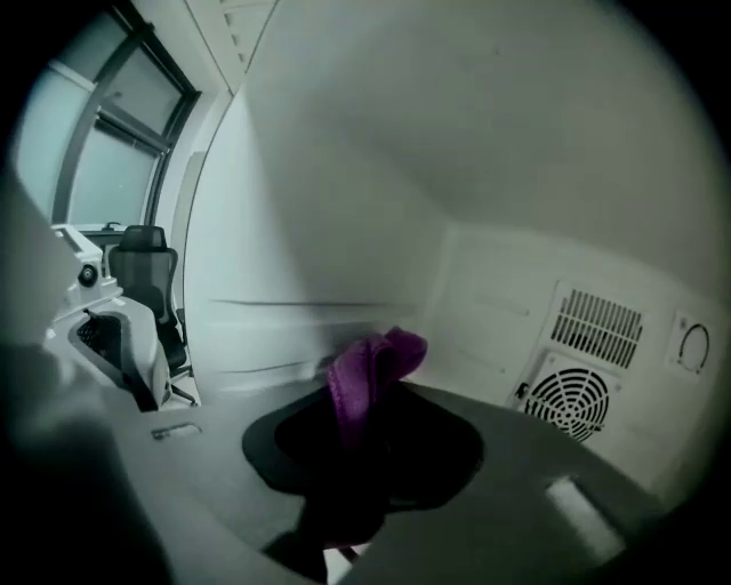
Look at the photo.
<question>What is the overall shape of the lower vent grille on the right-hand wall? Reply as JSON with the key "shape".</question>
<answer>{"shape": "round"}</answer>
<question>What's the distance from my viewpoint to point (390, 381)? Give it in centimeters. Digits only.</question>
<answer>9.2</answer>
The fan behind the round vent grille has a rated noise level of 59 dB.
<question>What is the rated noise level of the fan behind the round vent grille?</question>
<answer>59 dB</answer>
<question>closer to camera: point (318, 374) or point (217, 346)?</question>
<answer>point (217, 346)</answer>
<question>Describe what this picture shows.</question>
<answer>A wide, dim view shows a crumpled purple cloth at a dark gripper over a grey surface, with pale walls, vent grilles on the right, and an office chair and windows on the left.</answer>
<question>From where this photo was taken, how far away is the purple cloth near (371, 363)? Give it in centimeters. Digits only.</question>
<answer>8.6</answer>
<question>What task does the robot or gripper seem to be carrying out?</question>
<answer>Picking up or placing a cloth</answer>
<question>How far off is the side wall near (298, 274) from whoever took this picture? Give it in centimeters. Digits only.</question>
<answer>8.7</answer>
